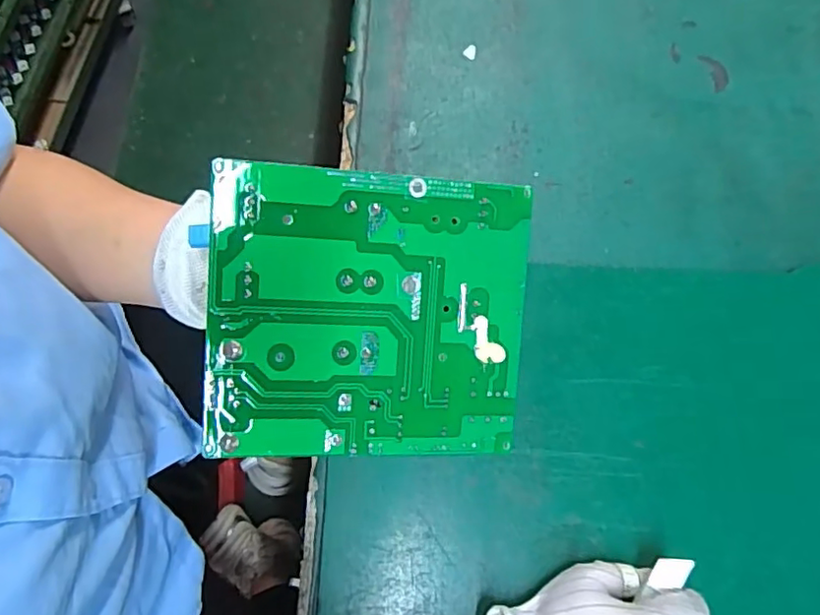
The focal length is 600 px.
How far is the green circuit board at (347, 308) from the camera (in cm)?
25.7
